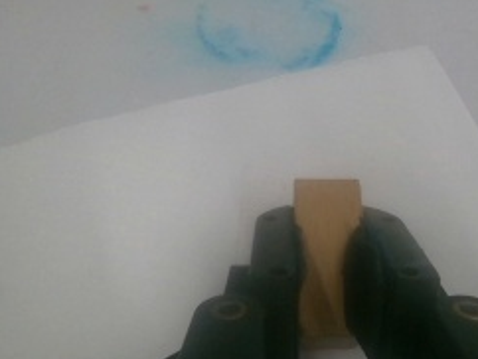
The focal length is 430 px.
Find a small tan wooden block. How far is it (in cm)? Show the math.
Location: (326, 198)
Edges: (327, 180), (327, 348)
Size in pixels = 348 - 180 = 168 px
True size ≈ 3.7 cm
Depth = focal length · true size / size in pixels = 430 · 3.7 / 168 = 9.5 cm
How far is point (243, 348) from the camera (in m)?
0.064
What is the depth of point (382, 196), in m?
0.122
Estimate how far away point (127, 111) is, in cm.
12.8
